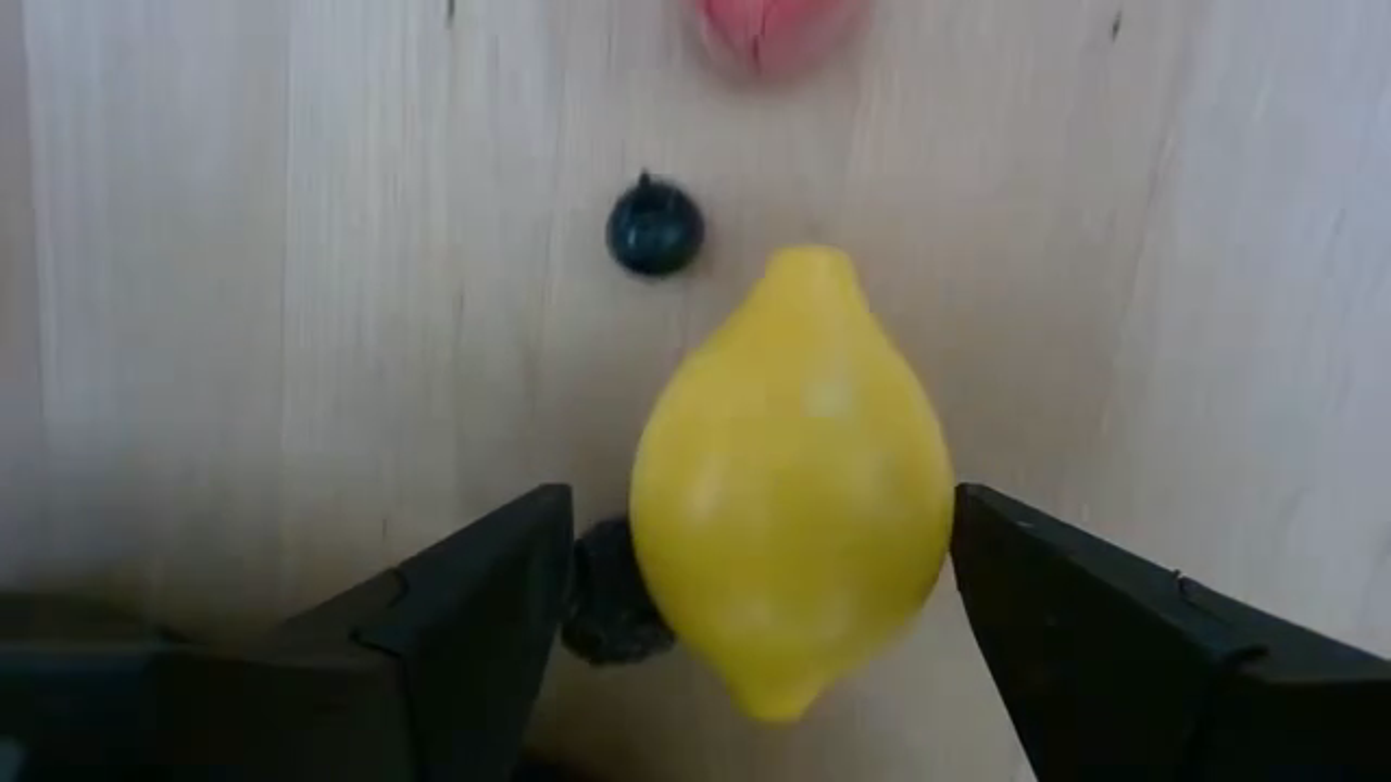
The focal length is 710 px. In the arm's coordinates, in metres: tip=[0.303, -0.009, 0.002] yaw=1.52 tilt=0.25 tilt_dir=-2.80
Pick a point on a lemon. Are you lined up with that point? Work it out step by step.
Lemon: at (794, 478)
Spot straight below the gripper: (766, 521)
Error right in the picture: about 0.003 m
Error up in the picture: about 0.011 m
Picture right, in the arm's axes = (cos(yaw), sin(yaw)) = (cos(1.52), sin(1.52)) = (0.051, 0.999)
Picture up, in the arm's axes = (-sin(yaw), cos(yaw)) = (-0.999, 0.051)
Move = error right * picture right + error up * picture up = 0.003 * (0.051, 0.999) + 0.011 * (-0.999, 0.051) = (-0.011, 0.004) m
Goal = tip + move = (0.303, -0.009) + (-0.011, 0.004) = (0.292, -0.005) m
Distance to move = sqrt((-0.011)^2 + 0.004^2) = 0.012 m
Lined up (within 0.02 m)? 0.012 < 0.02, so yes
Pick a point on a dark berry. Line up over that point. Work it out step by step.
Dark berry: at (650, 229)
Spot straight below the gripper: (766, 521)
Error right in the picture: about -0.018 m
Error up in the picture: about 0.045 m
Picture right, in the arm's axes = (cos(yaw), sin(yaw)) = (cos(1.52), sin(1.52)) = (0.051, 0.999)
Picture up, in the arm's axes = (-sin(yaw), cos(yaw)) = (-0.999, 0.051)
Move = error right * picture right + error up * picture up = -0.018 * (0.051, 0.999) + 0.045 * (-0.999, 0.051) = (-0.046, -0.016) m
Goal = tip + move = (0.303, -0.009) + (-0.046, -0.016) = (0.257, -0.025) m
Distance to move = sqrt((-0.046)^2 + (-0.016)^2) = 0.049 m
Lined up before moving (within 0.02 m)? 0.049 >= 0.02, so no
